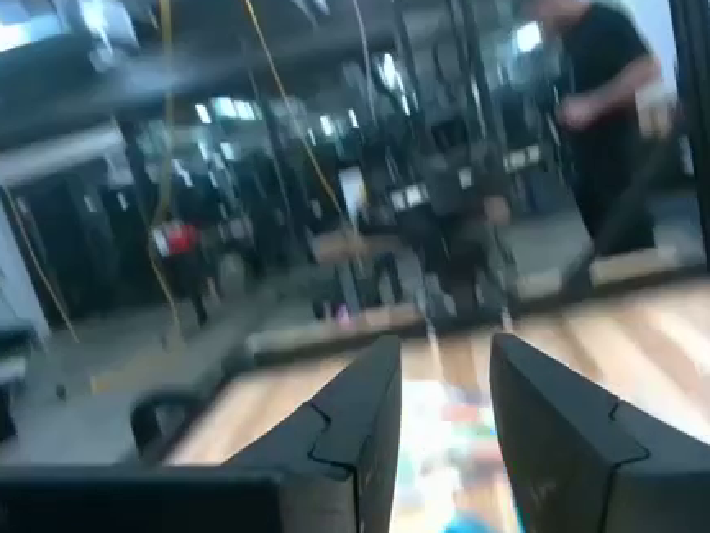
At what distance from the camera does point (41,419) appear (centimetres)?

Depth: 352 cm.

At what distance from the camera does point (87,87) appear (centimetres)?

Depth: 444 cm.

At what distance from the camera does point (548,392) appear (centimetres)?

Depth: 8 cm.

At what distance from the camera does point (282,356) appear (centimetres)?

Depth: 82 cm.

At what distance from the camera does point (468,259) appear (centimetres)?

Depth: 73 cm.

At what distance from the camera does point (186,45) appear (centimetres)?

Depth: 436 cm.

